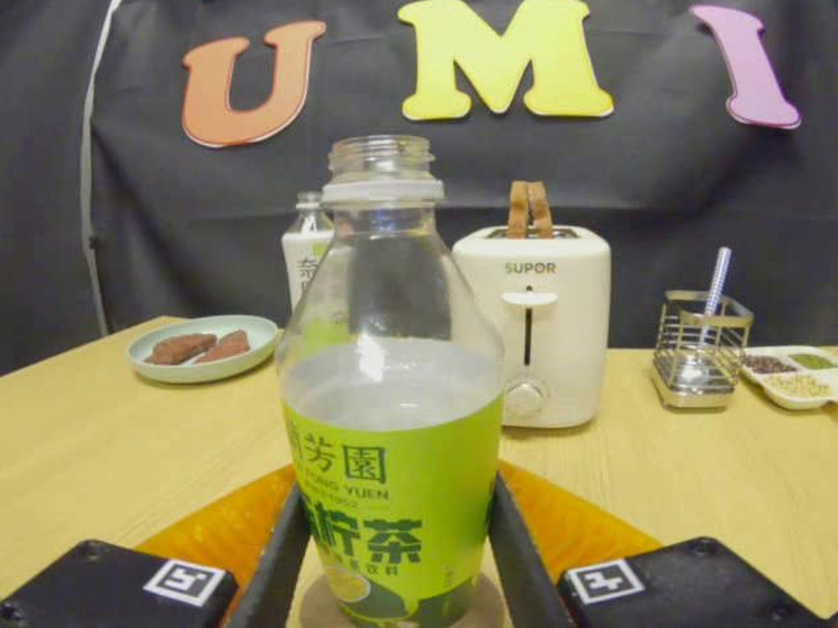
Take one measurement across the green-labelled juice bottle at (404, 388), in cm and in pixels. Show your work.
Actual size ≈ 5.4 cm
Edges: (280, 388), (498, 388)
Size in the image = 498 − 280 = 218 px
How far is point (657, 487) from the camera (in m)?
0.23
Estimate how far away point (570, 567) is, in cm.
7.0
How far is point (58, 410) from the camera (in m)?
0.31
